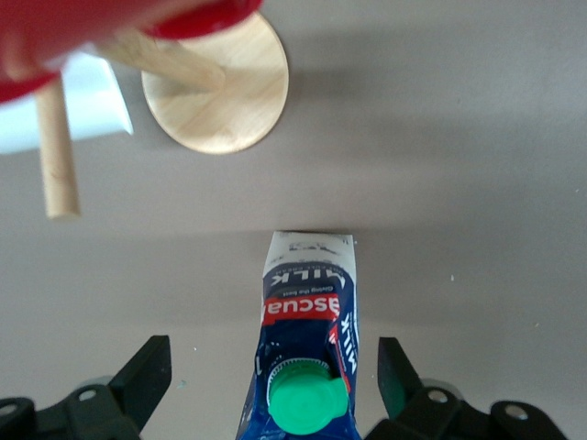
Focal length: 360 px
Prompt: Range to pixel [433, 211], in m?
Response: It's 0.33 m away.

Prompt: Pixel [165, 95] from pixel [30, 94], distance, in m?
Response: Estimated: 0.25 m.

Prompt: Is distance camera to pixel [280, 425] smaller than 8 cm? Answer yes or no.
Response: no

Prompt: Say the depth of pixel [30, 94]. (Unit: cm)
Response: Its depth is about 8 cm.

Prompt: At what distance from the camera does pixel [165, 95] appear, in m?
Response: Around 0.31 m.

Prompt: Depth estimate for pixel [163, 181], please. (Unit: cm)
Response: It's roughly 34 cm from the lens.

